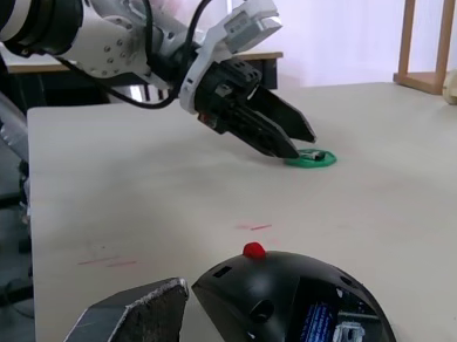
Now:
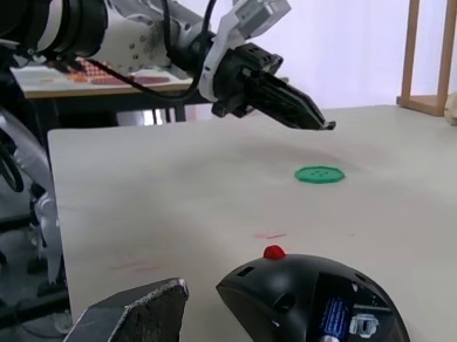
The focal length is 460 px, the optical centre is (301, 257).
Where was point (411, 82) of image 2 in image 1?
[409, 58]
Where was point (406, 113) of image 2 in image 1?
[402, 91]
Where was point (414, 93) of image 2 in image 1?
[411, 69]
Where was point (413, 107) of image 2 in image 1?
[410, 84]
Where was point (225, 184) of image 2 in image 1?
[210, 169]
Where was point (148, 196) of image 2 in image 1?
[127, 181]
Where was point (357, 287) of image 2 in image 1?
[343, 293]
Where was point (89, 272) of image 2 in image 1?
[59, 268]
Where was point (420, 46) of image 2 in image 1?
[418, 20]
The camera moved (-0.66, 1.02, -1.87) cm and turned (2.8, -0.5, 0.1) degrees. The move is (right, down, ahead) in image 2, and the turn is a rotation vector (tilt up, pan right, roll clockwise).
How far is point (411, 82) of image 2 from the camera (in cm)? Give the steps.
In image 1: (409, 58)
Lens distortion: small
Corrected for the turn = (409, 58) rotated by (-2.8, 0.5, -0.1) degrees = (411, 84)
Parallax in y = 84 - 82 = 2 px, too small to triangulate
Depth by eye ≈ 85.6 cm
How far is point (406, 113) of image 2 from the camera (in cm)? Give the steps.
In image 1: (402, 91)
Lens distortion: small
Corrected for the turn = (402, 91) rotated by (-2.8, 0.5, -0.1) degrees = (404, 116)
Parallax in y = 116 - 113 = 3 px, too small to triangulate
Depth by eye ≈ 80.6 cm
